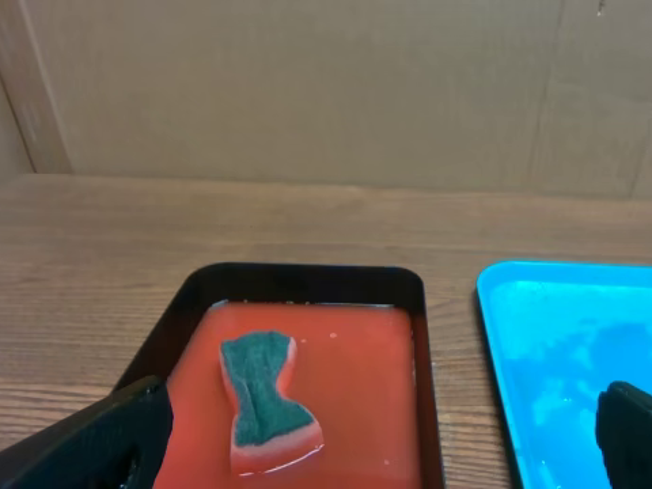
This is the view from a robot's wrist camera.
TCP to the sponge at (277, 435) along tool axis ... 10 cm.
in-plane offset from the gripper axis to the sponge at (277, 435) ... 6 cm to the left / 13 cm down.
